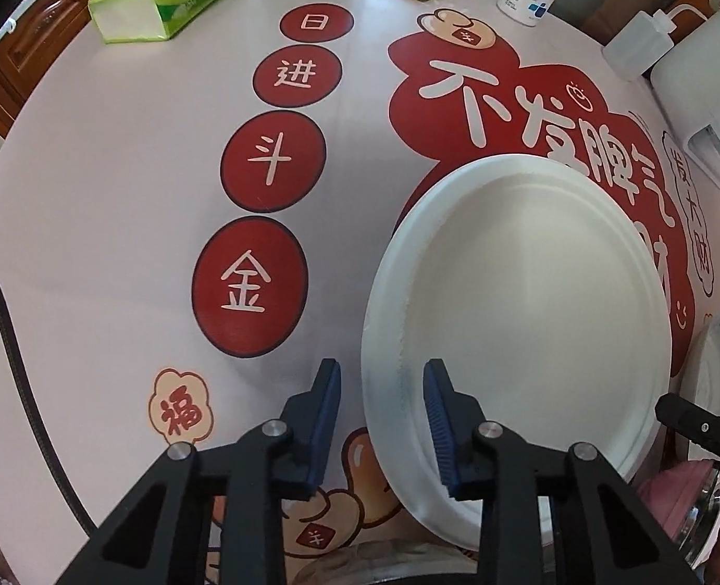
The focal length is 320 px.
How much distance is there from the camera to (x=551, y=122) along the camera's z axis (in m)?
0.188

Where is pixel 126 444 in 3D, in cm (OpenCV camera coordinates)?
(-12.0, 7.7, 11.8)

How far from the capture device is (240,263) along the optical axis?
142 millimetres

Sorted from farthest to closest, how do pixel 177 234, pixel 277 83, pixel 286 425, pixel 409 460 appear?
pixel 277 83 → pixel 177 234 → pixel 409 460 → pixel 286 425

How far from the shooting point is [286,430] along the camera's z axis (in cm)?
7.7

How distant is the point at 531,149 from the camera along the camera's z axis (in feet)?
0.584

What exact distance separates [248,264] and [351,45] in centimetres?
16.7

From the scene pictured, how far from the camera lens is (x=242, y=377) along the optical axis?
0.437 ft

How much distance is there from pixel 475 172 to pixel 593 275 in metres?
0.105

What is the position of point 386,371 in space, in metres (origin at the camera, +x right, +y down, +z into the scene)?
(0.010, 0.031, 0.123)

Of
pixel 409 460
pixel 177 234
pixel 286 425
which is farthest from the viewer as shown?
pixel 177 234

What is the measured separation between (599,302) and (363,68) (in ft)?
0.705

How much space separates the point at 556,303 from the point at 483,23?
26.4 centimetres

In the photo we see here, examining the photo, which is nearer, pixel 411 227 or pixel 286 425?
pixel 286 425

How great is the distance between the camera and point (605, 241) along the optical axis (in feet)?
0.539

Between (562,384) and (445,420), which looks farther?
(562,384)

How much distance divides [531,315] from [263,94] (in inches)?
7.87

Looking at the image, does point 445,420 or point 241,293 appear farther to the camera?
point 241,293

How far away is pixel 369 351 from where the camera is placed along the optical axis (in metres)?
0.123

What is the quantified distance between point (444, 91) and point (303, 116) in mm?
95

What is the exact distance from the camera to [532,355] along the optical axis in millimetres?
153

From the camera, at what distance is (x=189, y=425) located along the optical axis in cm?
12.6

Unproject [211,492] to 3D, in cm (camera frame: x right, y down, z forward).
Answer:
(-3.9, 5.2, 6.5)
